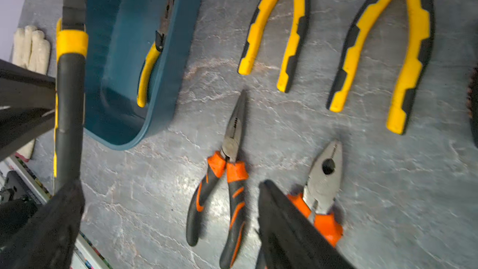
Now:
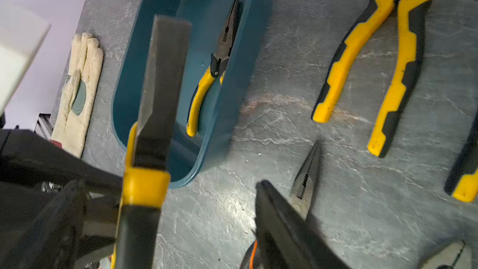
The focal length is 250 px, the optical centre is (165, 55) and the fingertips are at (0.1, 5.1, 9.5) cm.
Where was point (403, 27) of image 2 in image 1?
out of view
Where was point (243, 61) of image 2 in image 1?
[181, 32]
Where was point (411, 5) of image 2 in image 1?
out of view
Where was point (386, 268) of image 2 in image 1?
[294, 176]
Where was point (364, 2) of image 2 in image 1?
out of view
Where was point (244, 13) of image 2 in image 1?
out of view
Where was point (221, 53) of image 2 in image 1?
[164, 29]
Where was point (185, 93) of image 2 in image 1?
[134, 70]
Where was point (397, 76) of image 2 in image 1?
[293, 29]
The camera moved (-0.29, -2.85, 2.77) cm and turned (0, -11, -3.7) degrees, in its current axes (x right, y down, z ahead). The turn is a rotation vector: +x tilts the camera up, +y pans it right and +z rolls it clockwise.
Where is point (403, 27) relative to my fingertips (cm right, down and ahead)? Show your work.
Match in image 1: out of view, so can't triangulate
Estimated depth: about 18.4 cm
Right of the camera: about 17.5 cm
Down from the camera: about -1.9 cm
Offset = (right, down, depth) - fingertips = (17.5, -1.9, 18.4) - (0.1, 5.1, 9.5) = (17.4, -7.0, 8.9) cm
Between the fingers? no
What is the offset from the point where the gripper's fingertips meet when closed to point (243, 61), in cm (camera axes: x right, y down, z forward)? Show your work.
Match in image 1: (181, 32)
Lens distortion: small, but non-square pixels can throw off triangulation
Estimated depth: about 24.3 cm
Right of the camera = (x - centre x) * depth / focal length = (243 - 165) * 24.3 / 250 = 7.6 cm
Down from the camera = (y - centre y) * depth / focal length = (61 - 55) * 24.3 / 250 = 0.6 cm
Offset = (right, down, depth) - fingertips = (7.6, 0.6, 24.3) - (0.1, 5.1, 9.5) = (7.5, -4.5, 14.8) cm
Between the fingers? no
